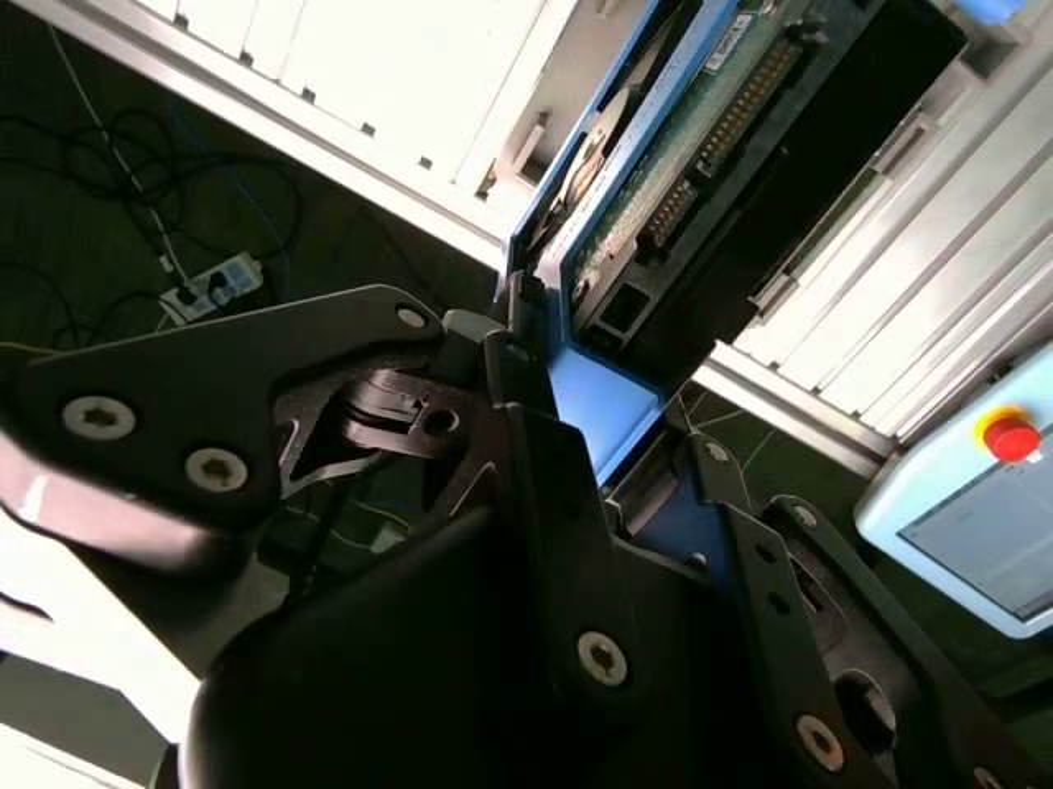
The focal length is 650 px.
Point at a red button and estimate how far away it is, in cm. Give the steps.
Position in the image: (1011, 439)
Opposite edges: (997, 419), (1026, 457)
Apparent size = sqrt((1026 - 997)**2 + (457 - 419)**2) = 48 px
Physical size ~ 3.0 cm
Depth = focal length * physical size / apparent size = 650 * 3.0 / 48 = 40.6 cm
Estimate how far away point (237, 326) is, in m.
0.09
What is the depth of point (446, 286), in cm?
133.6
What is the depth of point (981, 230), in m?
0.41
